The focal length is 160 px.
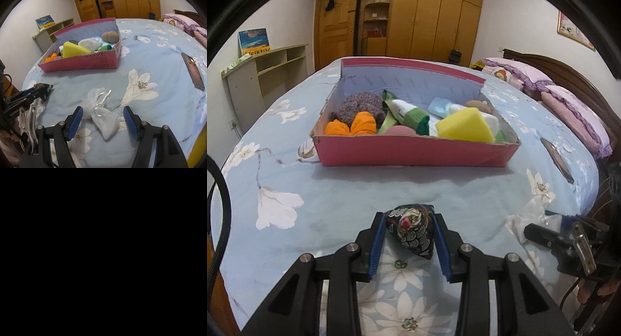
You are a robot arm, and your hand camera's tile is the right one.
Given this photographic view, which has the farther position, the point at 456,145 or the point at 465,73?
the point at 465,73

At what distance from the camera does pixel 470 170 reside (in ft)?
0.657

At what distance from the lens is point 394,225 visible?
109 millimetres

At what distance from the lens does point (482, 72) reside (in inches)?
43.89

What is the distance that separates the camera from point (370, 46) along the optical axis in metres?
2.033

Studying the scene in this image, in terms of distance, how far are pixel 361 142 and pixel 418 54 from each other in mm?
2938

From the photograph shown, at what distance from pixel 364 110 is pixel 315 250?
18.3 centimetres

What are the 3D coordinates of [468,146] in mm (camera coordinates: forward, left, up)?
(174, -72, 35)

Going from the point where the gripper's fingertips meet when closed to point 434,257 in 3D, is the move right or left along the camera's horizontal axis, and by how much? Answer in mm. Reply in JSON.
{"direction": "right", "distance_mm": 25}

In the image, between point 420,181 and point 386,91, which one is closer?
point 420,181

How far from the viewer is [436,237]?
3.92 inches

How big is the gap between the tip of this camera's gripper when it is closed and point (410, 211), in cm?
2.8

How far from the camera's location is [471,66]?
71.22 inches

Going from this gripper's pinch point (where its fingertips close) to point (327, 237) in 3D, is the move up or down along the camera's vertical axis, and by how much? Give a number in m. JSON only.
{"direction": "down", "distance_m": 0.019}

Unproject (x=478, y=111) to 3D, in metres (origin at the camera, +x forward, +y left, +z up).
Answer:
(0.148, -0.076, 0.070)

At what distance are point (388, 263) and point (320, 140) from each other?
13.5cm

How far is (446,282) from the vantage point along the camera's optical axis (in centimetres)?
11.2

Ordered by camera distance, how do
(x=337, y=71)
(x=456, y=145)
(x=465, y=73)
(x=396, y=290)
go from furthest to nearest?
(x=337, y=71)
(x=465, y=73)
(x=456, y=145)
(x=396, y=290)

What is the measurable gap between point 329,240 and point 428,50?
307.8cm

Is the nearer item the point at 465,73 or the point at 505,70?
the point at 465,73

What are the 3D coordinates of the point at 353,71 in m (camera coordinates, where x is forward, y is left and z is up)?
(0.219, 0.094, 0.182)

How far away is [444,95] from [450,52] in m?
2.924

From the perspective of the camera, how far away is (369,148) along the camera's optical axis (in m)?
0.161

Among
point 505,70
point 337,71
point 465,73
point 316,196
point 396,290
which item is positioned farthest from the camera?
point 505,70

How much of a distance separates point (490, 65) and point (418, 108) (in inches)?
65.32

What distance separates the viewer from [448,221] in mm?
150

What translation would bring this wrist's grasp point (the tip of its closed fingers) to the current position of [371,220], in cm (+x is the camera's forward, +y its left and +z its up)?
(0.9, 3.3, -0.6)
